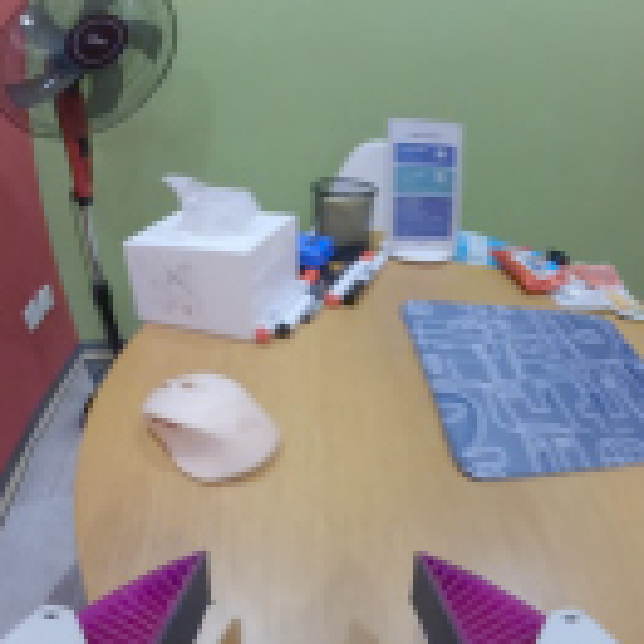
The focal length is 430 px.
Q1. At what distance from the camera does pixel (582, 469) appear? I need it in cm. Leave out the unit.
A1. 27.7

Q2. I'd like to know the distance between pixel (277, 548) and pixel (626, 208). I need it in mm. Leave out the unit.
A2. 1747

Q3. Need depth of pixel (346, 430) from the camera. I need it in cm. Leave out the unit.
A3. 31.4

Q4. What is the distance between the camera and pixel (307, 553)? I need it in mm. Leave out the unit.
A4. 224

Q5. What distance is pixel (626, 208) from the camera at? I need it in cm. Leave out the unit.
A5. 132.0

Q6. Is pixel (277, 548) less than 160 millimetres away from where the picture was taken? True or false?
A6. False.

